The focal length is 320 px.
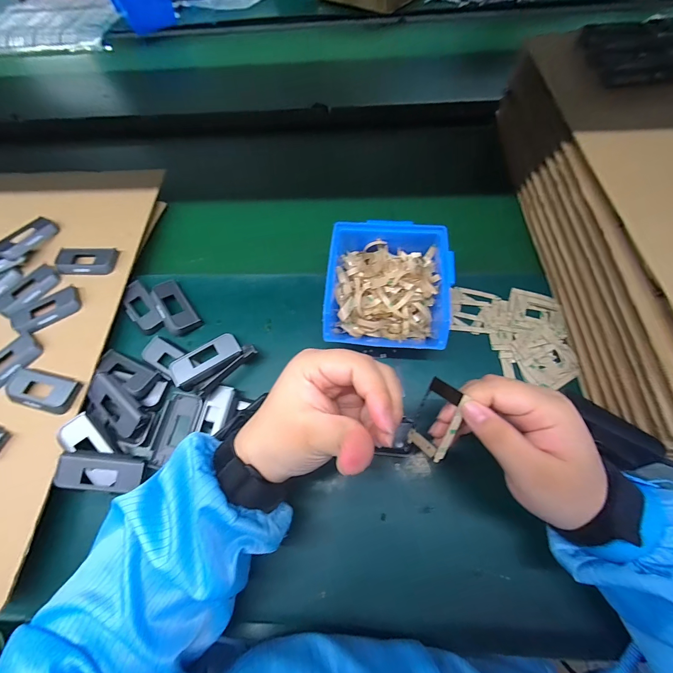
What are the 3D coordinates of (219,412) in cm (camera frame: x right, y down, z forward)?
(-12.0, 7.8, 32.5)

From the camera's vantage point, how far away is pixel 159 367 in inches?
13.82

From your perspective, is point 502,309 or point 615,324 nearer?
point 615,324

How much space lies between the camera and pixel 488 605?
10.43 inches

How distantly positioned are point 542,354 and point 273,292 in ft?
1.020

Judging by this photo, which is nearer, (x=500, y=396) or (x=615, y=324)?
(x=500, y=396)

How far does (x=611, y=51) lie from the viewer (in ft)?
1.281

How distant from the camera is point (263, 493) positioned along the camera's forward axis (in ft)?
0.708

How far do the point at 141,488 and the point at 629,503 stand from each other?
1.096 ft

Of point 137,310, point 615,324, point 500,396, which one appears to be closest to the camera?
point 500,396

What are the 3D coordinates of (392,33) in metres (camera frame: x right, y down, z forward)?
(0.128, -0.687, 0.721)

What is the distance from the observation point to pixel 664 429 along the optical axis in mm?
238

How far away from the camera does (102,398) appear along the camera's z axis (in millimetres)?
332

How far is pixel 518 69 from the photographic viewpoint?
43.4 cm

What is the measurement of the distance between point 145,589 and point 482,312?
0.385 metres

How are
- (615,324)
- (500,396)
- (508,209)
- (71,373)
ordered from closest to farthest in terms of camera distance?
(500,396) < (615,324) < (71,373) < (508,209)

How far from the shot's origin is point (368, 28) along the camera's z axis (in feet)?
2.339

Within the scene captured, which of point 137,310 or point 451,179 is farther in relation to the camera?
point 451,179

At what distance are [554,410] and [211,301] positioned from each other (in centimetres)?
36.3

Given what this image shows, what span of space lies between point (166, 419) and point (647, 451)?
418mm

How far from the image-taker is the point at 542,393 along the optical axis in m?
0.210

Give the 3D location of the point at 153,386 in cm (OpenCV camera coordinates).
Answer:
(-19.8, 5.3, 34.3)

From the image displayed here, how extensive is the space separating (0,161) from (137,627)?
1501mm
